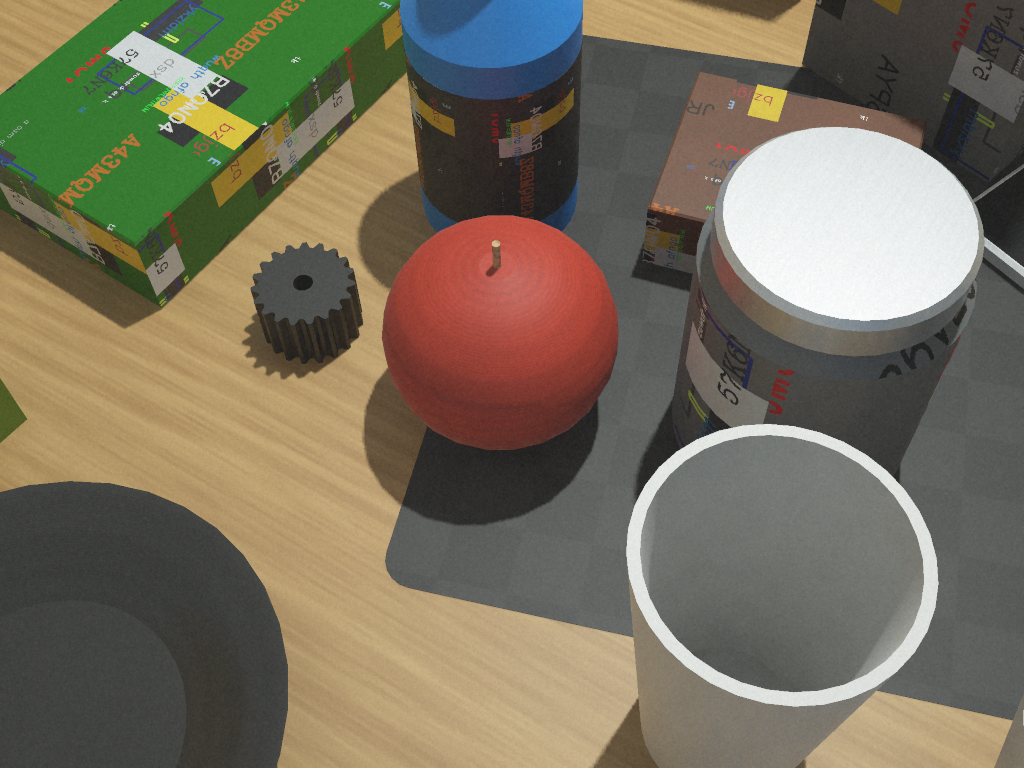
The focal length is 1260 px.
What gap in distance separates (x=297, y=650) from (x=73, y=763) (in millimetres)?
70

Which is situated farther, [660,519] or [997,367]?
[997,367]

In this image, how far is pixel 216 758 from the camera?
1.169 feet

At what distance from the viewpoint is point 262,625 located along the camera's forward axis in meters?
0.368

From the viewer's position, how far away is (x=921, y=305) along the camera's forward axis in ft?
1.044

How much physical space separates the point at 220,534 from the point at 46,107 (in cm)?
18.7

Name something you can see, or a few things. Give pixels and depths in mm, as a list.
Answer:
- cup (770, 594): 347 mm
- gear (307, 302): 428 mm

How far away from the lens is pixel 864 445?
361 millimetres

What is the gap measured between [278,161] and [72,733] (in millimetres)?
218

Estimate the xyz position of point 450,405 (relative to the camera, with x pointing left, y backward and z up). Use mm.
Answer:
(18, -379, -6)

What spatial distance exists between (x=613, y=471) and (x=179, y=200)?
176 mm

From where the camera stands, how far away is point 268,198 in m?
0.480

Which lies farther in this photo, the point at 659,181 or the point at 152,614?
the point at 659,181

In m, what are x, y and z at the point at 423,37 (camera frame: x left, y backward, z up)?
(0.028, -0.394, 0.108)

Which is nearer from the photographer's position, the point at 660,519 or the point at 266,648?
the point at 660,519

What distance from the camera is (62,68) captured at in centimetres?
47.4

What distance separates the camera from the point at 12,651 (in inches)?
15.06

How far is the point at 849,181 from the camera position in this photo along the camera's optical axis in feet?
1.120
